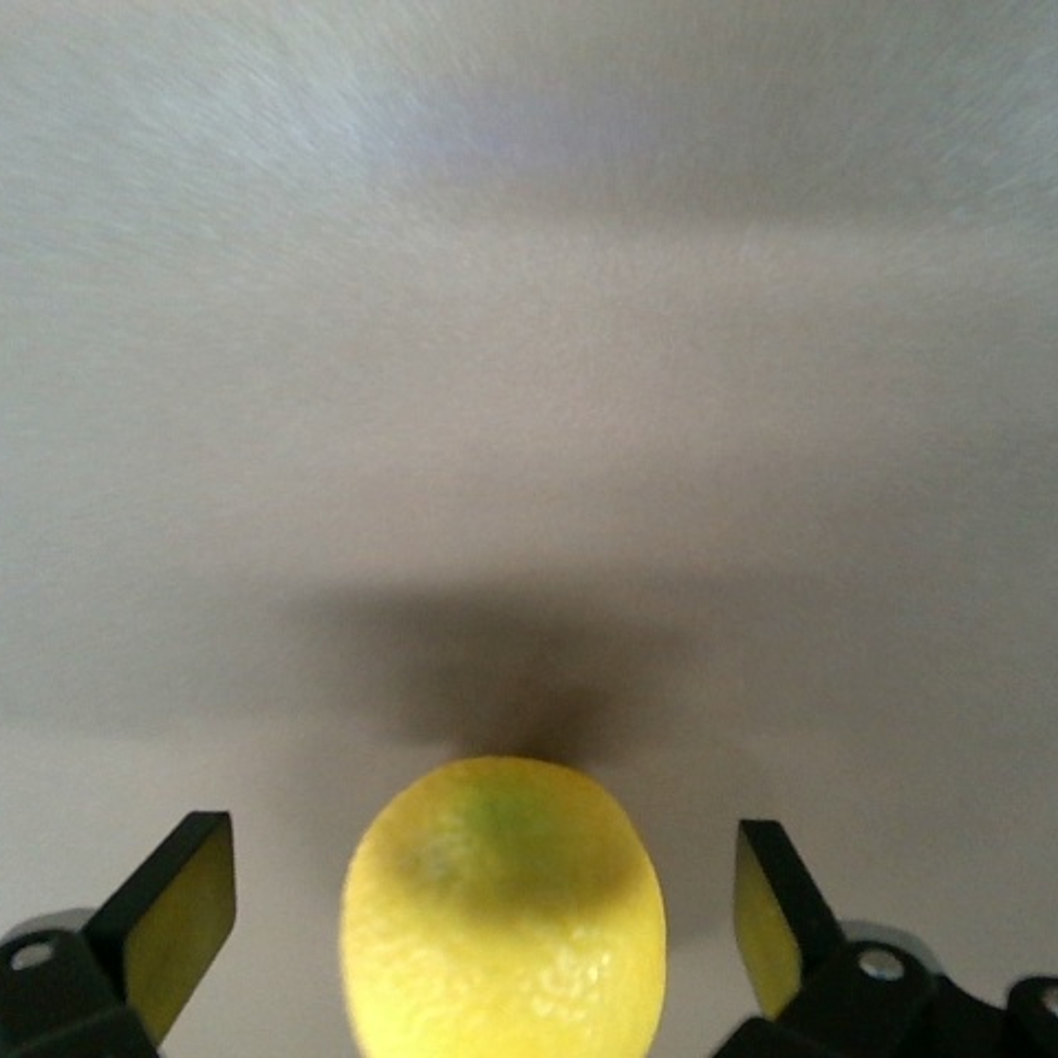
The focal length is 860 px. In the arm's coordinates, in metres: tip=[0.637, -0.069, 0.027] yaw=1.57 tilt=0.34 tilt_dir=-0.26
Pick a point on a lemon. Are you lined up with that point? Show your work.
Lemon: pixel (503, 911)
Going straight down, the gripper lands at: (486, 861)
Error right in the image ≈ 0.007 m
Error up in the image ≈ 0.013 m (measured parallel to the ground, though from here the point appears below the landing spot)
Image right, in the arm's axes = (cos(yaw), sin(yaw)) = (cos(1.57), sin(1.57)) = (0.001, 1.000)
Image up, in the arm's axes = (-sin(yaw), cos(yaw)) = (-1.000, 0.001)
Move = error right × image right + error up × image up = 0.007 × (0.001, 1.000) + 0.013 × (-1.000, 0.001) = (-0.013, 0.007) m
New position = tip + move = (0.637, -0.069) + (-0.013, 0.007) = (0.624, -0.062) m
Length of the move = √((-0.013)² + 0.007²) = 0.015 m
Lined up (within 0.02 m)? 0.015 < 0.02, so yes
